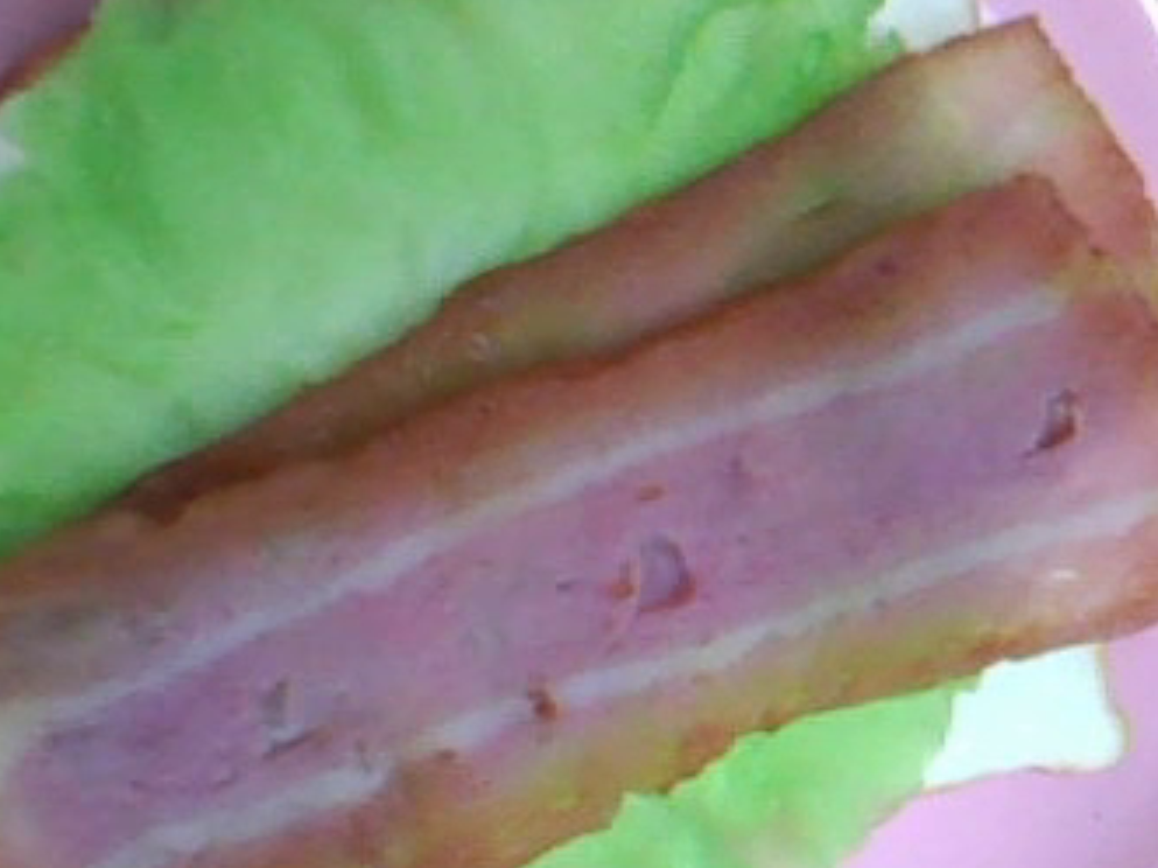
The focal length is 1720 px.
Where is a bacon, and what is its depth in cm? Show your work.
Pixel: (330, 691)
Endpoints: (481, 388), (627, 789)
Size in the image = √((627 − 481)² + (789 − 388)²) = 427 px
Physical size ≈ 4.3 cm
Depth = focal length × physical size / size in the image = 1720 × 4.3 / 427 = 17.3 cm
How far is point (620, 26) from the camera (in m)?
0.166
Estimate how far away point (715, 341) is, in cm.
16.8
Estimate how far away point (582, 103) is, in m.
0.166
